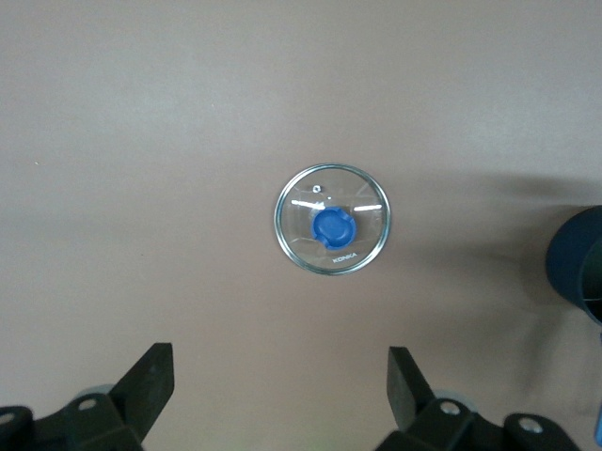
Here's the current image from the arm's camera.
**Side of the blue knob at pixel (333, 225) with respect to the end effector: left or right? Tell me briefly.**
Pretty sure it's right.

**wrist view, fingers at the blue knob at pixel (333, 225), up or down? Tell me briefly.**
I'd say up.

